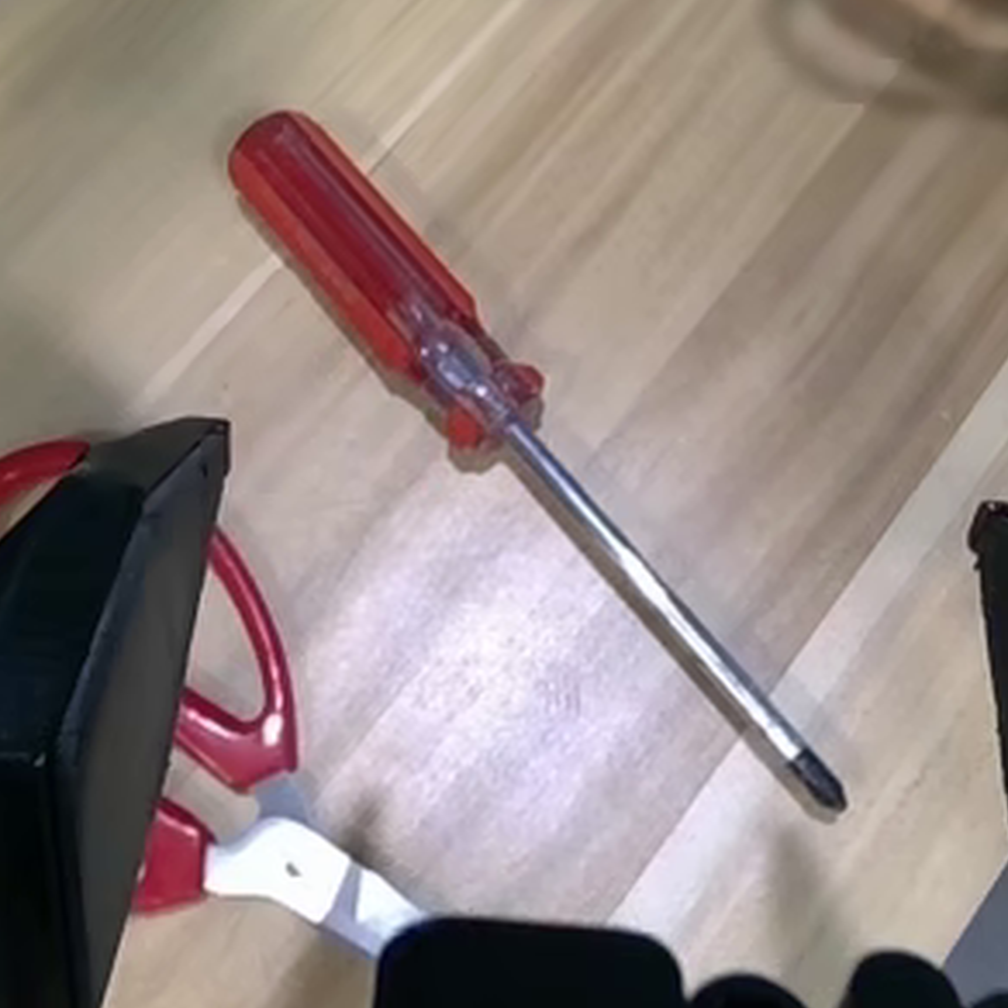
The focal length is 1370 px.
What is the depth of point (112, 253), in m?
0.305
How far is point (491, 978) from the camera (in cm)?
6.2
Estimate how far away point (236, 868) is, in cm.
25.8
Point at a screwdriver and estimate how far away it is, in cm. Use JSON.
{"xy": [305, 191], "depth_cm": 29.0}
